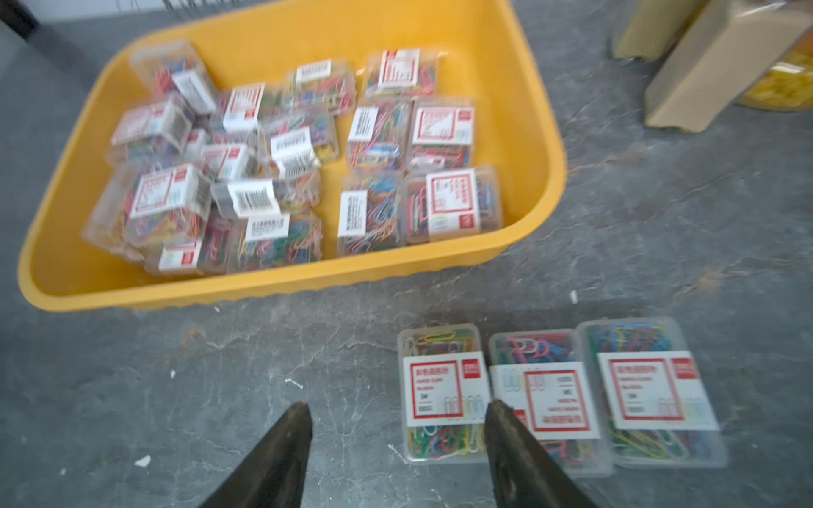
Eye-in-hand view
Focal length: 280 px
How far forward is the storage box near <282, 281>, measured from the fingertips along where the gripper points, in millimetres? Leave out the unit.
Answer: 69
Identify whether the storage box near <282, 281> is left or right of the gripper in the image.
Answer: left
